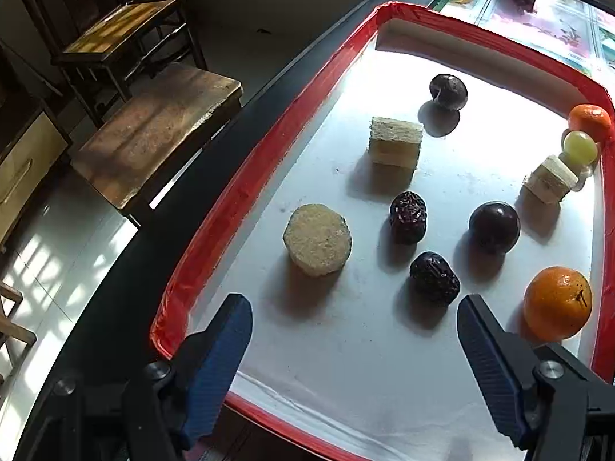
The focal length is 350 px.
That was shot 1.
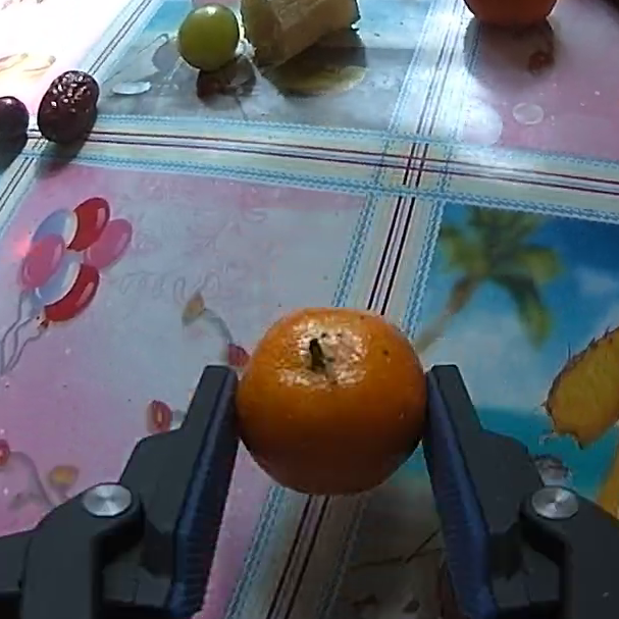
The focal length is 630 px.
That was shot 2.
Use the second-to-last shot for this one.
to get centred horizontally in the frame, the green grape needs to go left.
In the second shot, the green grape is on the left.
